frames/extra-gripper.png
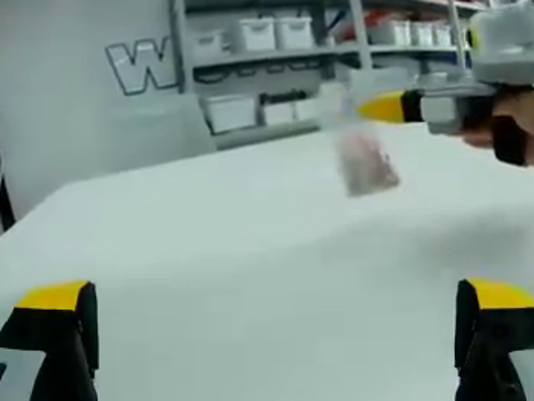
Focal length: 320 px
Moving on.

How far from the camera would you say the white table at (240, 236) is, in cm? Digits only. 41.2
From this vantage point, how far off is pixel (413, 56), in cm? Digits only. 336.9
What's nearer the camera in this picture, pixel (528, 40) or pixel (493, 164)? pixel (528, 40)
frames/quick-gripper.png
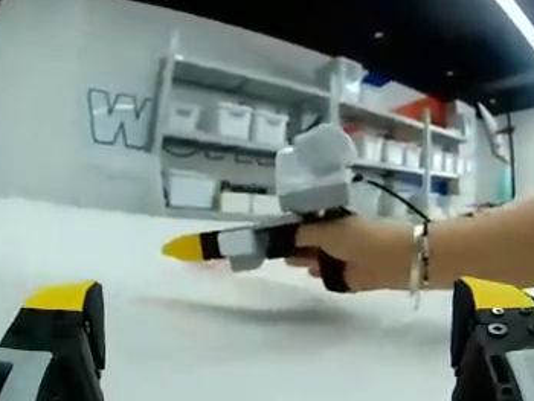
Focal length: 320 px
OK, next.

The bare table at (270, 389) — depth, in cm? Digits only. 16.2
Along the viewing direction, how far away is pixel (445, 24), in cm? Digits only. 275.4
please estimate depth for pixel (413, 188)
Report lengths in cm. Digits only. 382.6
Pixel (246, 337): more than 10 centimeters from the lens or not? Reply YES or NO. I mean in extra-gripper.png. YES
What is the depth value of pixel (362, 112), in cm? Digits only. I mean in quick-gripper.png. 318.2
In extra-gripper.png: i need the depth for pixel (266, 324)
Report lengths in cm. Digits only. 23.8
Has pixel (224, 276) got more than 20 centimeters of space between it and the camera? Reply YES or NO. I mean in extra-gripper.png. YES
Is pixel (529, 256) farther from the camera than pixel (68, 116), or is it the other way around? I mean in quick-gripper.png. pixel (68, 116)
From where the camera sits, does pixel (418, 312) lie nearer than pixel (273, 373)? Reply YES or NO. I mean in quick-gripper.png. NO
